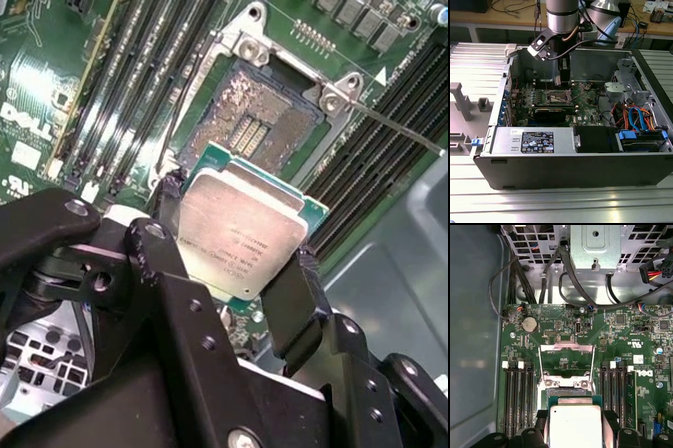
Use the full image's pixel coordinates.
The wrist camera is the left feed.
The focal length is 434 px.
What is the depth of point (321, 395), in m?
0.10
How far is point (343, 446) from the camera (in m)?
0.08
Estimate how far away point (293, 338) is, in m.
0.13
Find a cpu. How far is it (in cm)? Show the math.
Position in the image: (237, 234)
Opposite edges: (181, 199), (287, 259)
Span in pixels = √((287 - 181)² + (259 - 199)²) = 122 px
Actual span ≈ 4.2 cm
Distance = focal length × actual span / span in pixels = 434 × 4.2 / 122 = 14.9 cm
